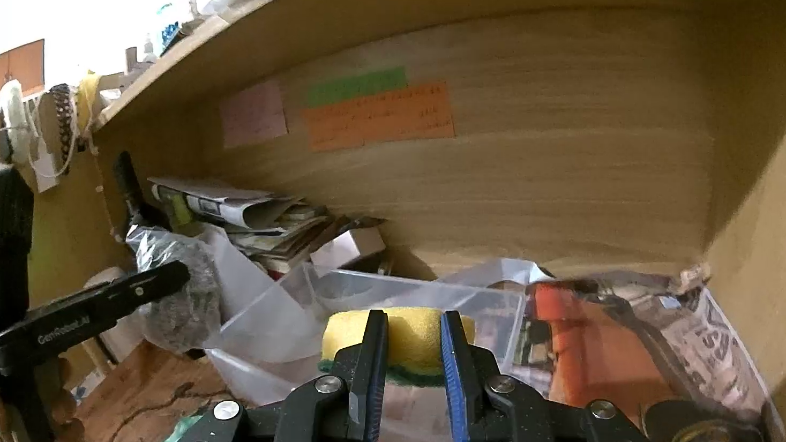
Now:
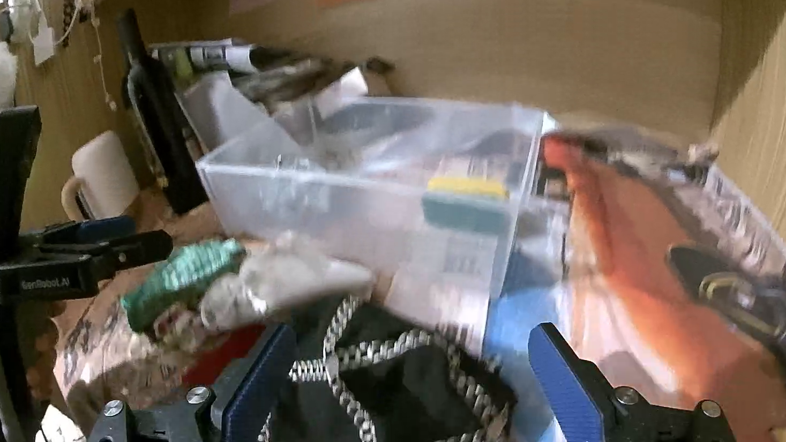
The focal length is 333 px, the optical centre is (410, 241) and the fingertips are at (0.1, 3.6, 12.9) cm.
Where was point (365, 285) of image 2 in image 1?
out of view
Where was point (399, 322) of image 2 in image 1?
out of view
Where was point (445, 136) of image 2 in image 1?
[436, 297]
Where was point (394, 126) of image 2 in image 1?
[387, 293]
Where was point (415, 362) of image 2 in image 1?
out of view
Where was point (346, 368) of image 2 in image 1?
out of view
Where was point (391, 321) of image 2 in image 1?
out of view
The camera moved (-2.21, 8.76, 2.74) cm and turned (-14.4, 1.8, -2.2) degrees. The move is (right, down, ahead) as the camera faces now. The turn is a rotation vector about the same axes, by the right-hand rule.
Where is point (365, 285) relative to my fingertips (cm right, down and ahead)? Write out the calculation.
Same point in image 1: out of view, so can't triangulate
Depth by eye: about 18.8 cm
Right of the camera = (x - centre x) * depth / focal length = (365 - 410) * 18.8 / 333 = -2.5 cm
Down from the camera = (y - centre y) * depth / focal length = (285 - 241) * 18.8 / 333 = 2.5 cm
From the fingertips = (right, down, depth) - fingertips = (-2.5, 2.5, 18.8) - (0.1, 3.6, 12.9) = (-2.6, -1.1, 5.9) cm
Would closing now pinch that exact spot? no
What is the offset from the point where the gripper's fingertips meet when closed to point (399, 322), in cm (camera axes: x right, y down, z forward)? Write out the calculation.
Same point in image 1: out of view, so can't triangulate
Depth by eye: about 13.4 cm
Right of the camera = (x - centre x) * depth / focal length = (399 - 410) * 13.4 / 333 = -0.4 cm
Down from the camera = (y - centre y) * depth / focal length = (322 - 241) * 13.4 / 333 = 3.3 cm
From the fingertips = (right, down, depth) - fingertips = (-0.4, 3.3, 13.4) - (0.1, 3.6, 12.9) = (-0.5, -0.3, 0.5) cm
Would closing now pinch that exact spot? maybe
